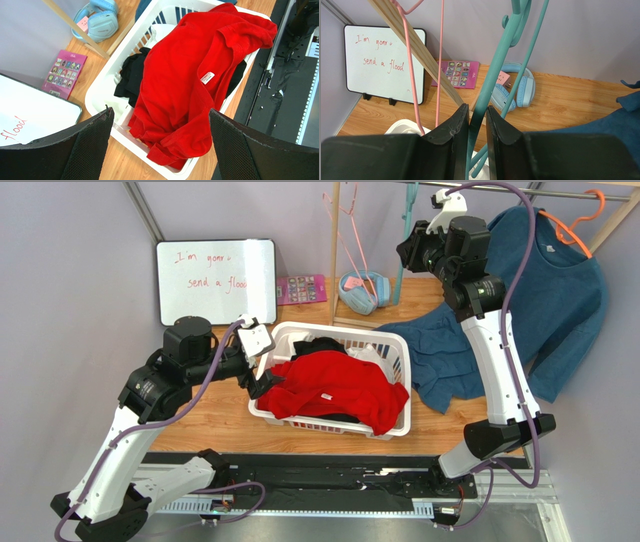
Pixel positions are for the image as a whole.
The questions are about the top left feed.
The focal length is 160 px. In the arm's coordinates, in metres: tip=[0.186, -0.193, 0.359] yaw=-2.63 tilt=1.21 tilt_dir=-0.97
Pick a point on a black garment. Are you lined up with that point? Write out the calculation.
Black garment: at (131, 75)
Where the gripper would land if lowered straight down: (179, 127)
Gap right in the image ~ -0.136 m
Gap up in the image ~ 0.146 m
Image right, in the arm's axes = (cos(yaw), sin(yaw)) = (cos(-2.63), sin(-2.63)) = (-0.872, -0.490)
Image up, in the arm's axes = (-sin(yaw), cos(yaw)) = (0.490, -0.872)
Move = gap right * image right + gap up * image up = -0.136 * (-0.872, -0.490) + 0.146 * (0.490, -0.872) = (0.190, -0.061) m
New position = tip + move = (0.186, -0.193) + (0.190, -0.061) = (0.376, -0.254) m
Length of the move = sqrt(0.190**2 + (-0.061)**2) = 0.200 m
Lined up (within 0.02 m)? 0.200 >= 0.02, so no
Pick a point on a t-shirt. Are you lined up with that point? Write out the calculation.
T-shirt: at (187, 75)
Where the gripper would land if lowered straight down: (179, 127)
Gap right in the image ~ 0.013 m
Gap up in the image ~ 0.107 m
Image right, in the arm's axes = (cos(yaw), sin(yaw)) = (cos(-2.63), sin(-2.63)) = (-0.872, -0.490)
Image up, in the arm's axes = (-sin(yaw), cos(yaw)) = (0.490, -0.872)
Move = gap right * image right + gap up * image up = 0.013 * (-0.872, -0.490) + 0.107 * (0.490, -0.872) = (0.041, -0.100) m
New position = tip + move = (0.186, -0.193) + (0.041, -0.100) = (0.227, -0.293) m
Length of the move = sqrt(0.041**2 + (-0.100)**2) = 0.108 m
Lined up (within 0.02 m)? 0.108 >= 0.02, so no
